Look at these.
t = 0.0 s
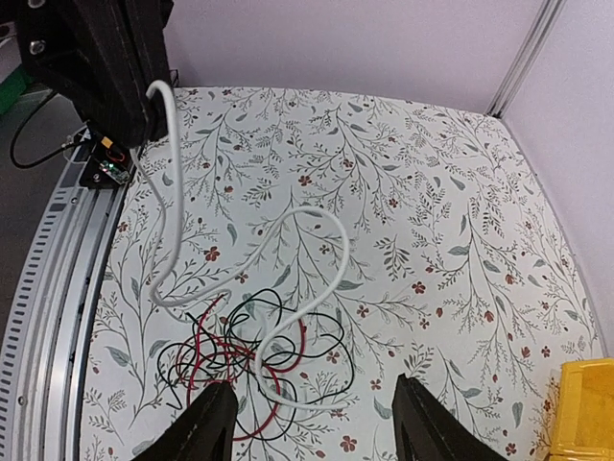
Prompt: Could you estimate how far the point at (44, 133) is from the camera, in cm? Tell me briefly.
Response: It's about 45.1 cm away.

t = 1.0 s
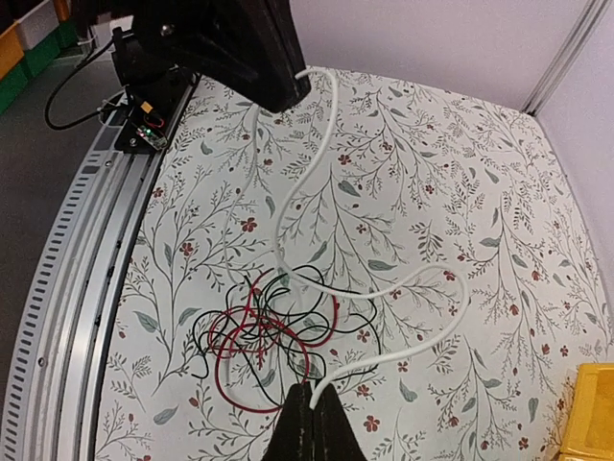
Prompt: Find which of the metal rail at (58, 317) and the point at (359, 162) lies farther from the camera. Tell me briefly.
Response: The point at (359, 162), by depth.

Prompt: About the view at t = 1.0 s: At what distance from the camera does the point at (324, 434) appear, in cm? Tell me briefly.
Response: The camera is 6.5 cm from the point at (324, 434).

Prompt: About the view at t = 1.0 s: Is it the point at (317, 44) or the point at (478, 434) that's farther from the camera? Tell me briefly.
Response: The point at (317, 44) lies farther out.

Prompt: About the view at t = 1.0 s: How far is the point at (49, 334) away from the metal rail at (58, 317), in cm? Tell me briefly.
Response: I'd say 2.3 cm.

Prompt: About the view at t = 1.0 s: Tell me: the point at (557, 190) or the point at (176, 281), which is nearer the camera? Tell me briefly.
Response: The point at (176, 281), it seems.

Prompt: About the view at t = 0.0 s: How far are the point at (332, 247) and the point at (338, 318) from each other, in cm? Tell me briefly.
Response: Close to 9.0 cm.

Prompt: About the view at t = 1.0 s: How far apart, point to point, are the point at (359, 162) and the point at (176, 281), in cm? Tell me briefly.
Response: About 28.3 cm apart.

